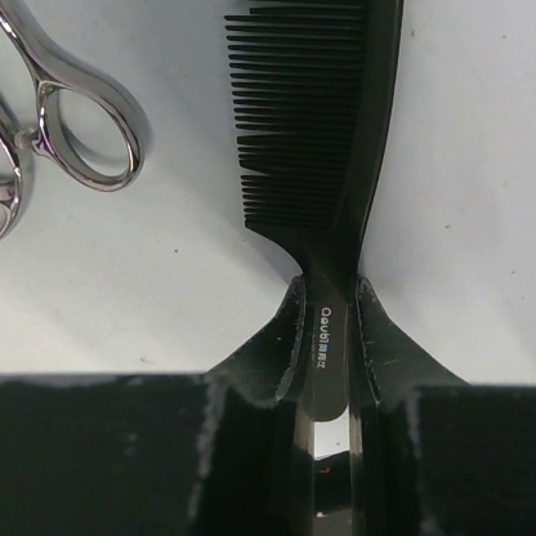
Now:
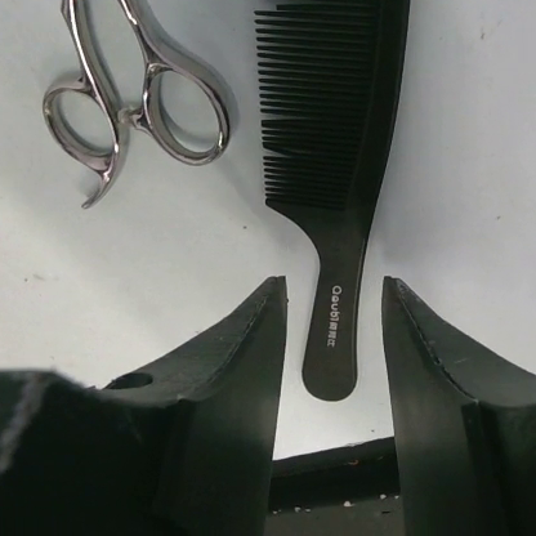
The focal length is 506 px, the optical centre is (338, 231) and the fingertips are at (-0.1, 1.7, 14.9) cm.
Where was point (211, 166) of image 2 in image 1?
[130, 190]
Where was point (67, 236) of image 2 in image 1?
out of view
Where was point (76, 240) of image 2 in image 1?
out of view
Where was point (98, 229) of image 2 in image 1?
[16, 262]
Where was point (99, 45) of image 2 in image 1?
out of view
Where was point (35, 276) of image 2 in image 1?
out of view
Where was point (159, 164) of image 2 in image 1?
[71, 190]
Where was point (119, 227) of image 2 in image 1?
[39, 258]
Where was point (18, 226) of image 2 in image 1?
out of view
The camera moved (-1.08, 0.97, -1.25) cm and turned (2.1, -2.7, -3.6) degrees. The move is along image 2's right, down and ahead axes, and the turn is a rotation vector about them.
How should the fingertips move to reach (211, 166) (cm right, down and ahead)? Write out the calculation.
Same point in image 1: (130, 190)
Lens distortion: small
With the camera's turn undone = (130, 190) rotated by (-2.1, 2.7, 3.6) degrees = (160, 197)
Parallax in x = 160 − 211 = -51 px
Pixels from centre = 160 − 338 = -178 px
Depth = (focal length × move right − pixels from centre × move ahead) ÷ parallax = (506 × (-1.08) − (-178) × (-1.25)) ÷ (-51) = (-546.48 − 222.5) ÷ (-51) = -768.98 ÷ (-51) = 15.1 cm
Right of the camera = (x − centre x) × depth ÷ focal length = (211 − 338) × 15.1 ÷ 506 = -3.8 cm
Down from the camera = (y − centre y) × depth ÷ focal length = (166 − 231) × 15.1 ÷ 506 = -1.9 cm
From the fingertips = (right, down, depth) − fingertips = (-3.8, -1.9, 15.1) − (-0.1, 1.7, 14.9) = (-3.7, -3.6, 0.2) cm
Between the fingers? no
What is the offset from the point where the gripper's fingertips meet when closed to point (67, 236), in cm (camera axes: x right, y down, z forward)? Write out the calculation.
Same point in image 1: out of view, so can't triangulate
Depth by eye ≈ 17.5 cm
Right of the camera = (x − centre x) × depth ÷ focal length = (67 − 338) × 17.5 ÷ 506 = -9.4 cm
Down from the camera = (y − centre y) × depth ÷ focal length = (236 − 231) × 17.5 ÷ 506 = 0.2 cm
From the fingertips = (right, down, depth) − fingertips = (-9.4, 0.2, 17.5) − (-0.1, 1.7, 14.9) = (-9.3, -1.5, 2.6) cm
Between the fingers? no
